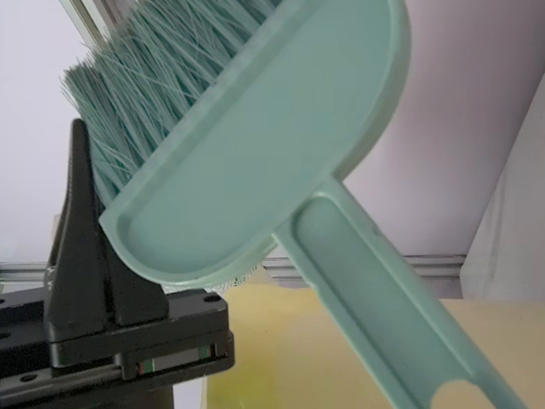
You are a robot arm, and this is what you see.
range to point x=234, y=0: 6 in
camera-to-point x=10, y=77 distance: 19 in
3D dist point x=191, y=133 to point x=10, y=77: 17 in
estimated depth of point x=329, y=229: 4 in
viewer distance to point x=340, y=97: 5 in
